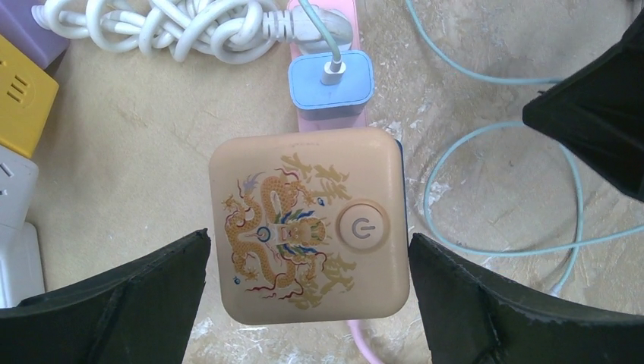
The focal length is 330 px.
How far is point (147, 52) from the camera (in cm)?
21.1
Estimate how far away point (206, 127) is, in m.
0.235
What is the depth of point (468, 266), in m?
0.102
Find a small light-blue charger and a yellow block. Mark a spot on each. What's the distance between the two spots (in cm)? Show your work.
Small light-blue charger: at (319, 89), depth ≈ 16.4 cm
Yellow block: at (23, 94), depth ≈ 19.0 cm
Offset across the image ≈ 17.5 cm
Depth offset = 19.0 − 16.4 = 2.6 cm
Total distance = √(offset across the image² + depth offset²) = √(17.5² + 2.6²) = 17.7 cm
